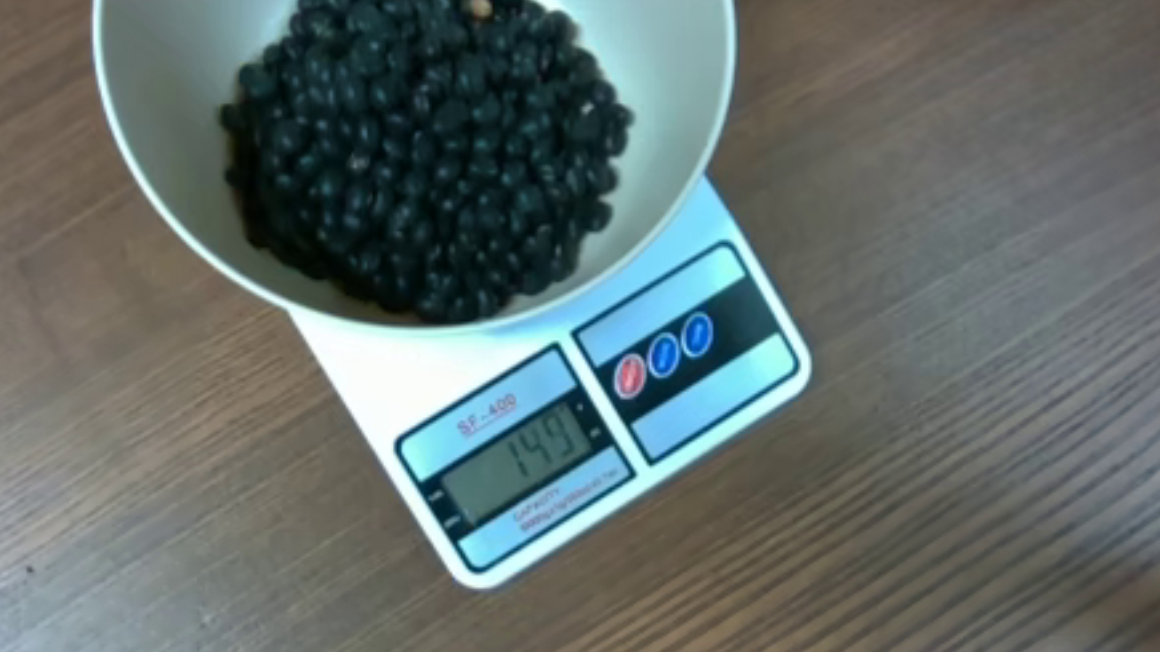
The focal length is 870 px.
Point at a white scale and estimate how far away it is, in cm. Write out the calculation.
Position in the image: (533, 424)
Edges: (381, 462), (744, 240)
Size in pixels = sqrt((744 - 381)**2 + (462 - 240)**2) = 426 px
Actual size ~ 15.2 cm
Distance from the camera = focal length * actual size / size in pixels = 870 * 15.2 / 426 = 31.0 cm
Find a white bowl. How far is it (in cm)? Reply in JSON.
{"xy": [184, 27], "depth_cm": 25.2}
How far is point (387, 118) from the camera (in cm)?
26.4
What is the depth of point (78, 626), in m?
0.31
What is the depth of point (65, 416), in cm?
31.2
